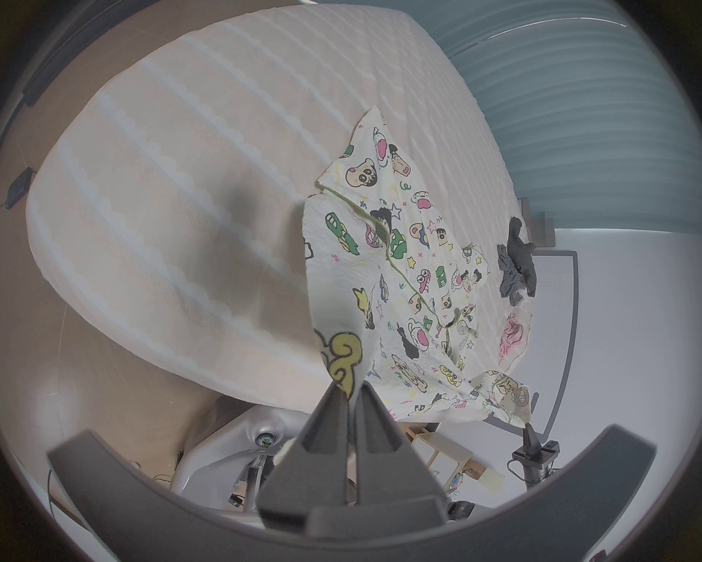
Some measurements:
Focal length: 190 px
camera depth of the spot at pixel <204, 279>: 0.163 m
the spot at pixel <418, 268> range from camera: 0.344 m
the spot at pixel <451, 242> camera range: 0.403 m
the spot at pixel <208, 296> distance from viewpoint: 0.165 m
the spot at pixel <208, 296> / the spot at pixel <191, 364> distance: 0.085 m
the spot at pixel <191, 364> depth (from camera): 0.162 m
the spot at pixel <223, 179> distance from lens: 0.165 m
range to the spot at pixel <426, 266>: 0.353 m
